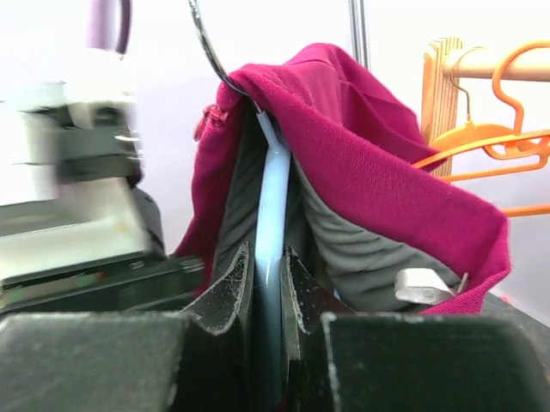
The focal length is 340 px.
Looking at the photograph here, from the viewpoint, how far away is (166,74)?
65.4 cm

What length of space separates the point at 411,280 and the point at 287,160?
78 mm

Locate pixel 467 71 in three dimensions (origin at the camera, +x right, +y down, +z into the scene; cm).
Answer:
(20.7, -14.4, 35.3)

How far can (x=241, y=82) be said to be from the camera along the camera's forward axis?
0.432 ft

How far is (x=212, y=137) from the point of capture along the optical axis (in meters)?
0.143

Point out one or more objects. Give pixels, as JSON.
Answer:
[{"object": "pale blue hanger", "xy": [268, 215]}]

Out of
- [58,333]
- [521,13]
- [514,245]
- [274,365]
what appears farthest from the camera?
[514,245]

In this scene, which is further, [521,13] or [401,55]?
[401,55]

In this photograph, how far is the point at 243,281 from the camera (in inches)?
3.94

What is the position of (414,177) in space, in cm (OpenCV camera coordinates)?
(6.2, -1.3, 14.7)

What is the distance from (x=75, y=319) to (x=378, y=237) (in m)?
0.140

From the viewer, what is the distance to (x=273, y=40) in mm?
730

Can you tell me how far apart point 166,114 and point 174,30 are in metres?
0.159

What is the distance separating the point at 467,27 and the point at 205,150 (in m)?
0.657

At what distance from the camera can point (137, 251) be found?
0.130 metres

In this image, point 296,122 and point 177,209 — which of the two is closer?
point 296,122

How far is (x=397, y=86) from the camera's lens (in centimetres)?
78.7

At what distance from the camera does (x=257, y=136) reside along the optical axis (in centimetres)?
15.5
